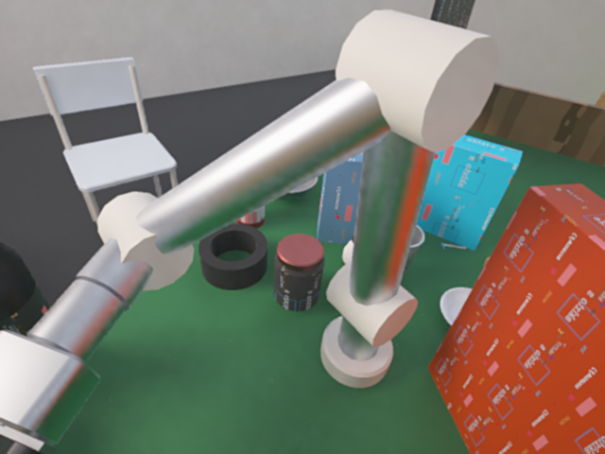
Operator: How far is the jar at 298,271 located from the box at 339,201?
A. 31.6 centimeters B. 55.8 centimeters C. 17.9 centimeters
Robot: C
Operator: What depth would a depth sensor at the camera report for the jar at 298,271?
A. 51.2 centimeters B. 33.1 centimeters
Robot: A
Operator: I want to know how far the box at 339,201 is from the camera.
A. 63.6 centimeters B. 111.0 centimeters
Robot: A
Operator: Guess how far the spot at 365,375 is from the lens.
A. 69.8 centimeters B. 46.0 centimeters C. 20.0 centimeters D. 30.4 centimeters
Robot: B
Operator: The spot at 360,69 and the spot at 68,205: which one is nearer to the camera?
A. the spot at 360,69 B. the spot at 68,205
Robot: A
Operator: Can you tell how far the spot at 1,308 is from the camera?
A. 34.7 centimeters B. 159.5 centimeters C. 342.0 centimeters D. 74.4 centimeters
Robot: A
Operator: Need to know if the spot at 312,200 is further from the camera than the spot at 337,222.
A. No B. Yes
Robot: B
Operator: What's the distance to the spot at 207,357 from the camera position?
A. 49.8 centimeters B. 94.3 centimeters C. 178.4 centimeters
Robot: A
